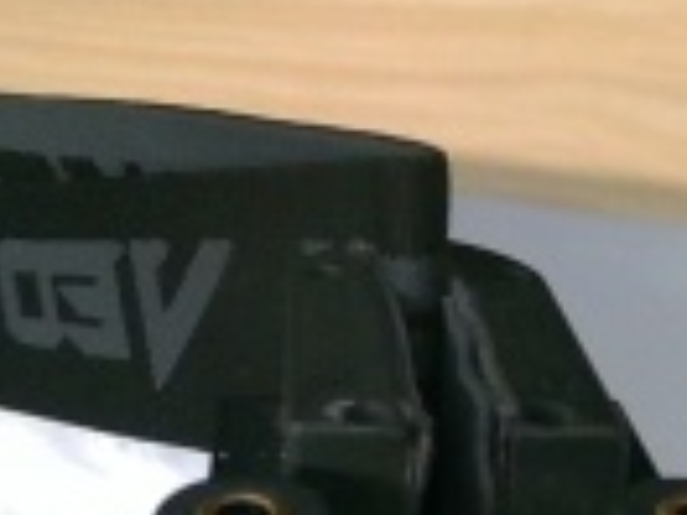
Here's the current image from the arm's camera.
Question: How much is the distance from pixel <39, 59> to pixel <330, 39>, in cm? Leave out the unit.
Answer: 13.6

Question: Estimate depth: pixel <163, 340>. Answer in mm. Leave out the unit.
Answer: 163

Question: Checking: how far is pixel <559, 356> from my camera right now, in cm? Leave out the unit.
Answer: 8.5

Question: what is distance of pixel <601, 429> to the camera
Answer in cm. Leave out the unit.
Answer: 7.6

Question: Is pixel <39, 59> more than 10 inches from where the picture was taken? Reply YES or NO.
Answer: YES

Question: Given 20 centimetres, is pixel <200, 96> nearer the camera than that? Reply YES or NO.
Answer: NO

